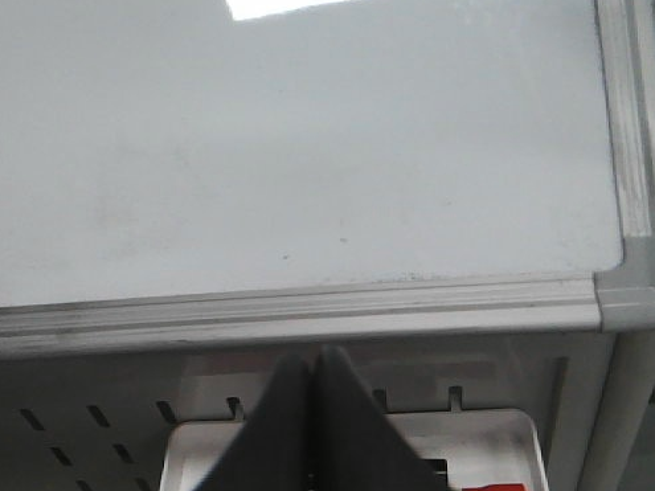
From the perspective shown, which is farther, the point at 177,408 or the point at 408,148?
the point at 177,408

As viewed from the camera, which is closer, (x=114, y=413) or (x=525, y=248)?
(x=525, y=248)

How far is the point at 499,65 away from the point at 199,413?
0.243 metres

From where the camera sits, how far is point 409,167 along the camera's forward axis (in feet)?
0.767

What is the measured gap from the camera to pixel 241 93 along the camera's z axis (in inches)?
9.56

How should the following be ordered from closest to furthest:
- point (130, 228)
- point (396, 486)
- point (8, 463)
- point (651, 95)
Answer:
point (396, 486), point (651, 95), point (130, 228), point (8, 463)

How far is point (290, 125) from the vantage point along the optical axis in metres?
0.240

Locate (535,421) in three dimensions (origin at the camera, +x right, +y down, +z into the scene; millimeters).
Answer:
(110, 93, 352)

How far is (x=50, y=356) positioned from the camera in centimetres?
24.0

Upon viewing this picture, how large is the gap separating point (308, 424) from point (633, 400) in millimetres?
272

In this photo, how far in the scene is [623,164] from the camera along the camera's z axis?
0.223m

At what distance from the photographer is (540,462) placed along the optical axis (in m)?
0.337

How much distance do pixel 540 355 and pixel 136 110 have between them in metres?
0.205

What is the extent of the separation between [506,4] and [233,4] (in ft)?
0.330

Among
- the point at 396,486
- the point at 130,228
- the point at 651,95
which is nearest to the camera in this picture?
the point at 396,486

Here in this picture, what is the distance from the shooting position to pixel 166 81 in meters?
0.246

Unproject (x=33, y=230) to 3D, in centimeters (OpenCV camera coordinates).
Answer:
(-11.3, -0.6, 24.8)

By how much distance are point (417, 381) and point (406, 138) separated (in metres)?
0.142

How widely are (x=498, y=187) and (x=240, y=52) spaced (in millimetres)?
108

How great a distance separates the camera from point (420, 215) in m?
0.232

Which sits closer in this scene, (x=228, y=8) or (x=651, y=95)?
(x=651, y=95)

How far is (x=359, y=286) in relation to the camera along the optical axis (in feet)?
0.757

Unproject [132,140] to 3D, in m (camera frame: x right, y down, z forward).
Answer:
(-0.075, -0.040, 0.246)
